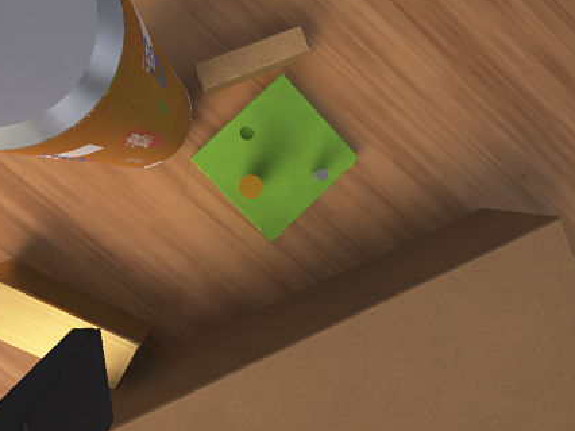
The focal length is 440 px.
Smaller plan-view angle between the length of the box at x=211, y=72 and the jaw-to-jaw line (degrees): 22°
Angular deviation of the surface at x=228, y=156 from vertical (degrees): 90°
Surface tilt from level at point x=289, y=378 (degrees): 0°
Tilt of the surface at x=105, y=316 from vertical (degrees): 0°
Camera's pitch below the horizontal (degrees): 83°
